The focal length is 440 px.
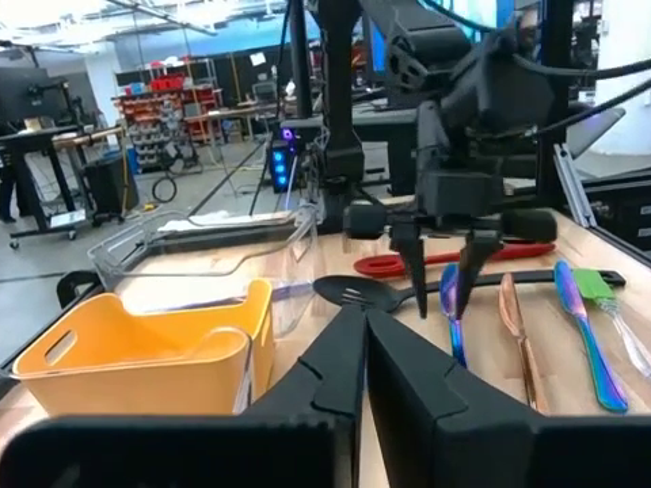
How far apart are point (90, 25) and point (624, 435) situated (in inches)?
198.17

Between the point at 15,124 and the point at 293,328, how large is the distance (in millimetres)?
3980

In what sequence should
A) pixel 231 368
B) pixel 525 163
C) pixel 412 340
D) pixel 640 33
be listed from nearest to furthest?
pixel 412 340 → pixel 231 368 → pixel 525 163 → pixel 640 33

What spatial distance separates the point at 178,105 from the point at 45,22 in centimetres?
135.6

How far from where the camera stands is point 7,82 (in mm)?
3374

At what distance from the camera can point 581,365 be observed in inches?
14.66

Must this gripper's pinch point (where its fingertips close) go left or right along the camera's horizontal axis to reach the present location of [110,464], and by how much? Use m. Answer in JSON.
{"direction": "left", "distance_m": 0.027}

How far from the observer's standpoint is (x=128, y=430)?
1.36 inches

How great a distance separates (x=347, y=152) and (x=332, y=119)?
0.060 metres

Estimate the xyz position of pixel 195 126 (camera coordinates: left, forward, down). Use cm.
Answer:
(128.5, 434.7, -116.5)

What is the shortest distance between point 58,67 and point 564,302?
4897 mm

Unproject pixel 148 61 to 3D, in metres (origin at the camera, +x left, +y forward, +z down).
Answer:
(1.711, 4.214, -1.764)

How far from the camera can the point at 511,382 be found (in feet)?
1.193

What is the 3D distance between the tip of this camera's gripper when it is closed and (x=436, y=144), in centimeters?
27.8

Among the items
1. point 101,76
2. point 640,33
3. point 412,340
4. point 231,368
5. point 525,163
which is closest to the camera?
point 412,340

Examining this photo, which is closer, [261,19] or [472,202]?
[472,202]

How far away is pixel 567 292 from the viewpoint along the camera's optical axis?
44.1 centimetres

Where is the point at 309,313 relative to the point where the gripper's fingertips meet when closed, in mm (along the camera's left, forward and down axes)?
(28, 406, 62)

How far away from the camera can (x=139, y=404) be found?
334mm

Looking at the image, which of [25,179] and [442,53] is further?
[25,179]

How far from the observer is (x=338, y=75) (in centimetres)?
62.8

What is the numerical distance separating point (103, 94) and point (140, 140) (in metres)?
0.565

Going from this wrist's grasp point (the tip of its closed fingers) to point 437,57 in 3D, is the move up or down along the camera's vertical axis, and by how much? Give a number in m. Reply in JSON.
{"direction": "up", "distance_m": 0.170}

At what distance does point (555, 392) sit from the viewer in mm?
350

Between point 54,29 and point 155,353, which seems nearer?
point 155,353

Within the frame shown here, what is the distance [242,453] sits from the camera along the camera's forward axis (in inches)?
1.38

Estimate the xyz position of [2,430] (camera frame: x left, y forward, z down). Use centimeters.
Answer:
(30.2, 40.3, 17.4)
